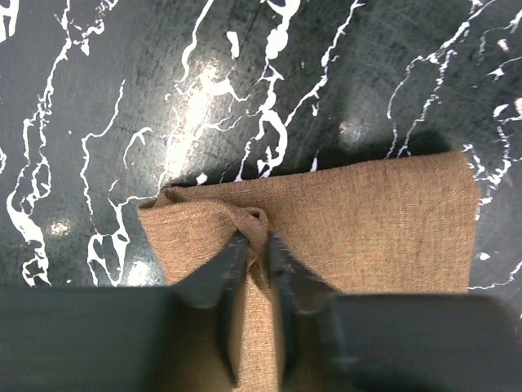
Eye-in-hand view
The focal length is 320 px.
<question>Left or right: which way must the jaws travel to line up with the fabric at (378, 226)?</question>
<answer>right</answer>
